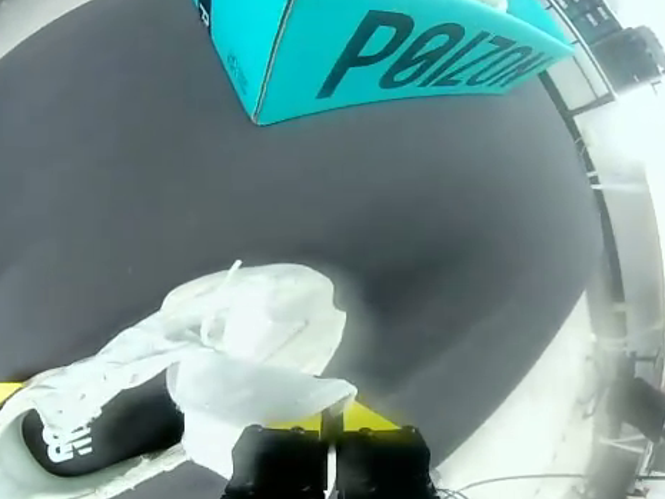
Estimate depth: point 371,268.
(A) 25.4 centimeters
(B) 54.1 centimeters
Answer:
A
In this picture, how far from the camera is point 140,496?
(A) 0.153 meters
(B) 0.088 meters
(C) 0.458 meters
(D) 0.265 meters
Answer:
A
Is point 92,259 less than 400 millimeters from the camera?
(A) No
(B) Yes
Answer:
B
